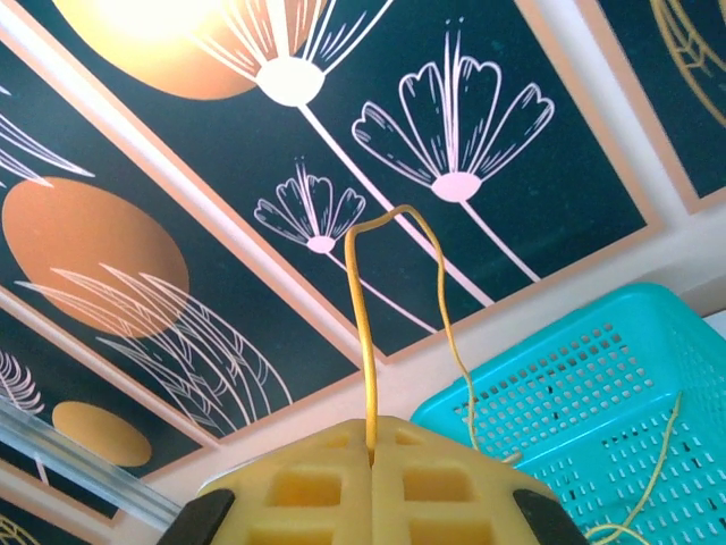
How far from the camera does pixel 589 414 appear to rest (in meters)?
0.419

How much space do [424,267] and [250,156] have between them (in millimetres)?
204

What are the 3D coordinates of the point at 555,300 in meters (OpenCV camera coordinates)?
(0.199, 0.024, 0.460)

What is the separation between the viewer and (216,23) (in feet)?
1.177

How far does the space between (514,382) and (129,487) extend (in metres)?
0.768

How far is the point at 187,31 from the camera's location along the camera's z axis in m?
0.365

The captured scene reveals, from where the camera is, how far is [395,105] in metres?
0.376

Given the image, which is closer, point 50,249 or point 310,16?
point 310,16

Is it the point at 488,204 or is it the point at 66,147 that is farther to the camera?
the point at 66,147

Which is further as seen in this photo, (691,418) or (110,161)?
(110,161)

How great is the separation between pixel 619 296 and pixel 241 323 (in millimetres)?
409

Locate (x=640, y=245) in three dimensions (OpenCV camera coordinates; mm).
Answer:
(259, -29, 414)

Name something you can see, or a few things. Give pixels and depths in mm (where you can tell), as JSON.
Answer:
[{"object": "teal basket", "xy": [567, 399], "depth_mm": 419}, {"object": "yellow cable", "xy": [361, 296]}]

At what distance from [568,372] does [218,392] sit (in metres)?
0.467

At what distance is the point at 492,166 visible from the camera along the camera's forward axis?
0.393 metres

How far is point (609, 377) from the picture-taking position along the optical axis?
404 millimetres

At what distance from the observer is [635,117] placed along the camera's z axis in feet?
1.156

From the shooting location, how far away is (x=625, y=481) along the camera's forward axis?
1.219 ft
